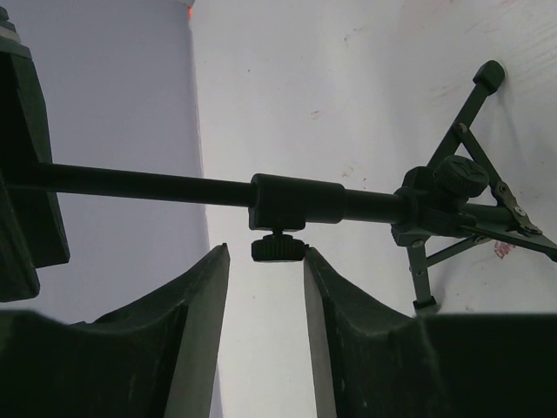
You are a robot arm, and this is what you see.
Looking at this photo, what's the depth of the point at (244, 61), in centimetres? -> 50.7 centimetres
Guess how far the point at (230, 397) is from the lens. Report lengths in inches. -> 21.2 inches
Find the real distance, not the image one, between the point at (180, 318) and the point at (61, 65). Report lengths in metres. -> 0.653 metres
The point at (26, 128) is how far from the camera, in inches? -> 4.9 inches
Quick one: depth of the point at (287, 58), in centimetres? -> 41.6 centimetres
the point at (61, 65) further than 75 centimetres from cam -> Nope
